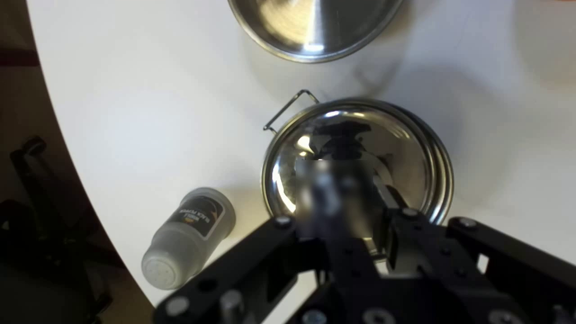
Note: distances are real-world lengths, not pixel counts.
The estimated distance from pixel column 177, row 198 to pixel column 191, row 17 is 5.4 inches.
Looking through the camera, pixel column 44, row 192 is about 48.7 inches away.
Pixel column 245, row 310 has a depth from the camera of 3.4 inches.
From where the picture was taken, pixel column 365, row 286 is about 3.3 inches away.
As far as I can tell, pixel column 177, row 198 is 10.6 inches from the camera.
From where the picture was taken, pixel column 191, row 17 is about 8.6 inches away.
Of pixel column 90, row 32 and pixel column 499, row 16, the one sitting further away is pixel column 90, row 32.
